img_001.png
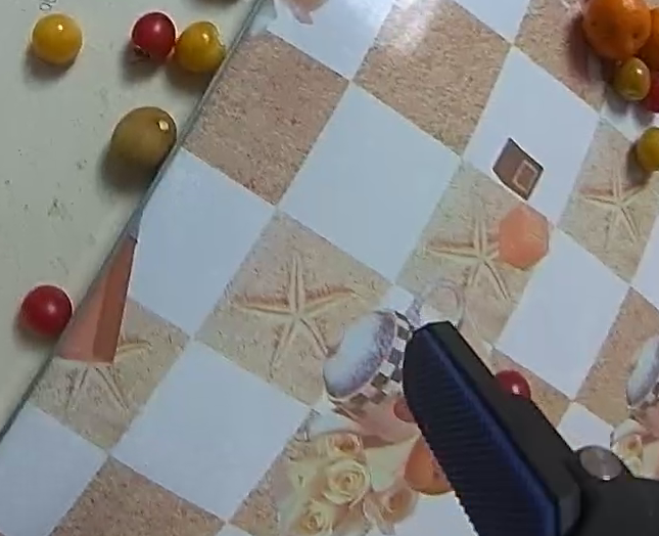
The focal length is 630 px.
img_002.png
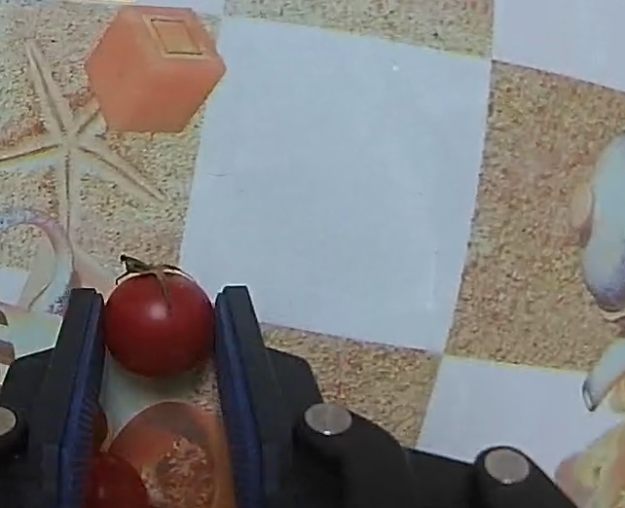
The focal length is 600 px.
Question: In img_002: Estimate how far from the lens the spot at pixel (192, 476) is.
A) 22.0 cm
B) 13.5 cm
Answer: B) 13.5 cm

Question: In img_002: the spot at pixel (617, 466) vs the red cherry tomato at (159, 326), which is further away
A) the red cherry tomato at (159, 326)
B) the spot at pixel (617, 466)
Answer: B) the spot at pixel (617, 466)

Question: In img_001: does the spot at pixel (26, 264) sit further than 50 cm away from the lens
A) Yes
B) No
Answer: B) No

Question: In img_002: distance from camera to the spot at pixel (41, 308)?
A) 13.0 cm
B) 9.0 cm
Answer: A) 13.0 cm

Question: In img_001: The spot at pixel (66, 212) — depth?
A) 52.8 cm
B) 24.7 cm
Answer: B) 24.7 cm

